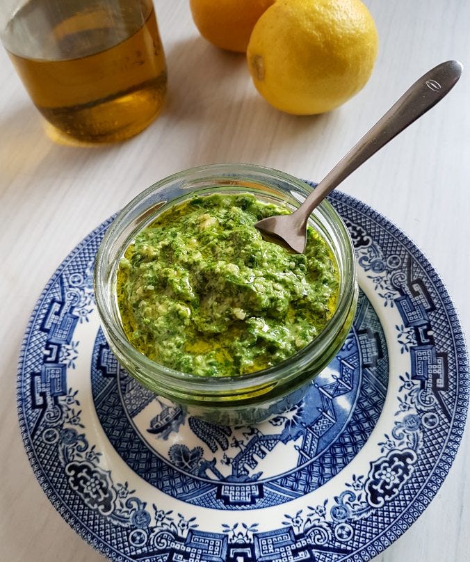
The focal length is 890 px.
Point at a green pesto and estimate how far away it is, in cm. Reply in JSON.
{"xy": [222, 288], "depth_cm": 28.9}
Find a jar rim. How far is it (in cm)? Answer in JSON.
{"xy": [231, 380], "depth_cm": 27.0}
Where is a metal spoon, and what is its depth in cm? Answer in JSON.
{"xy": [365, 150], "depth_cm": 31.0}
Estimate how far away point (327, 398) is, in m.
0.326
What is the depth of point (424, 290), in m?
0.338
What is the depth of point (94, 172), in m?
0.412
